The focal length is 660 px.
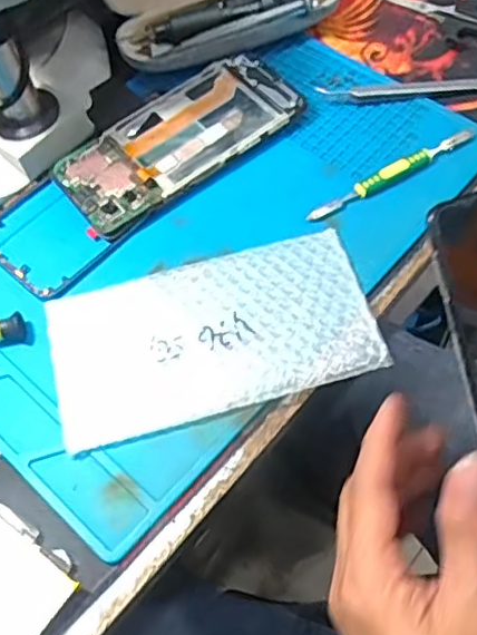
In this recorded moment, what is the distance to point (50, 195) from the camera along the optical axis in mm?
406

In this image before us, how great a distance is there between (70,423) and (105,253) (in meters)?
0.10

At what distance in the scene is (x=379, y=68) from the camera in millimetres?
450

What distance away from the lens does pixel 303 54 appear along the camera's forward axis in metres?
0.46

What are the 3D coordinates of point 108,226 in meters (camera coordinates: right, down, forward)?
(-0.077, -0.054, 0.389)

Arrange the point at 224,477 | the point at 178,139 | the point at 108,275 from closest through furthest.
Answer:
the point at 224,477
the point at 108,275
the point at 178,139

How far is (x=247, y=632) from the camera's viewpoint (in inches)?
18.70

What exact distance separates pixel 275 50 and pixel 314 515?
0.72m

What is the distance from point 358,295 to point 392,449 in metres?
0.10

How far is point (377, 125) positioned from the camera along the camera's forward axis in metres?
0.42

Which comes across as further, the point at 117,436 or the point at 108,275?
the point at 108,275

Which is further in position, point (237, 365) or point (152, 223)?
point (152, 223)

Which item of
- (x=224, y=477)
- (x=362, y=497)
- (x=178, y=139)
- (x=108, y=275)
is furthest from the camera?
(x=178, y=139)

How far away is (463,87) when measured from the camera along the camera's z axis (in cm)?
43.4

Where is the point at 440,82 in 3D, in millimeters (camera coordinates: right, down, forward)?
(133, -154, 432)

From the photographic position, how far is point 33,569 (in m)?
0.30

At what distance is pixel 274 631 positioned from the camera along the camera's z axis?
1.566ft

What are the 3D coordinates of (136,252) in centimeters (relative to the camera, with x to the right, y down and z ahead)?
(-6.0, -3.8, 38.3)

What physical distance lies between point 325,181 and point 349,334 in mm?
111

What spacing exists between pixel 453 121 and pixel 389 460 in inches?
9.67

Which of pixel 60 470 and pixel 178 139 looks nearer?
pixel 60 470

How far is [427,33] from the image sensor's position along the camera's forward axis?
465 millimetres

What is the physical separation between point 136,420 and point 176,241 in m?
0.11
